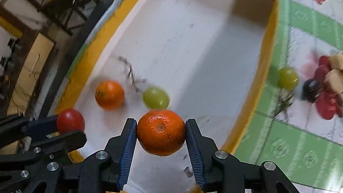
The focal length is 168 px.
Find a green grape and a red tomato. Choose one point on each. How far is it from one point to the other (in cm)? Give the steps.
Green grape: pixel (155, 97), depth ≈ 17.1 cm
Red tomato: pixel (70, 120), depth ≈ 13.5 cm
Gap across the image ≈ 8.0 cm
Depth gap = 17.1 - 13.5 = 3.6 cm
Total distance = sqrt(gap across the image^2 + depth gap^2) = sqrt(8.0^2 + 3.6^2) = 8.8 cm
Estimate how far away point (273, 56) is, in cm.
17.0
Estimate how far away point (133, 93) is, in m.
0.20
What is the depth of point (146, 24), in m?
0.23
